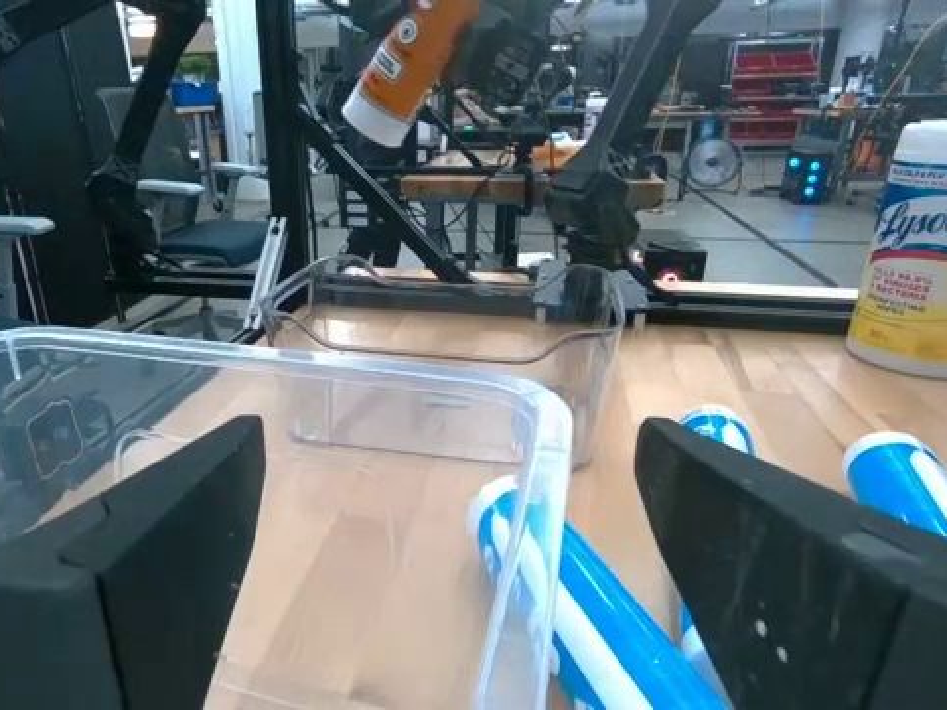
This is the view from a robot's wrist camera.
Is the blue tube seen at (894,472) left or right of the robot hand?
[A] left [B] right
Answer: [B]
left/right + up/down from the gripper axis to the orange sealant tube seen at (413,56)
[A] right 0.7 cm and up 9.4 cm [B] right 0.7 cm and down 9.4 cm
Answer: [A]
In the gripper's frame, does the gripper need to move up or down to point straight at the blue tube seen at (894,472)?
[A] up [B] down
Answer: [B]
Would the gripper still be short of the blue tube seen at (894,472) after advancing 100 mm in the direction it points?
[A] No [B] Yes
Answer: [B]
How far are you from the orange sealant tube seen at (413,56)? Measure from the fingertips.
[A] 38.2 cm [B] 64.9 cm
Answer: [A]
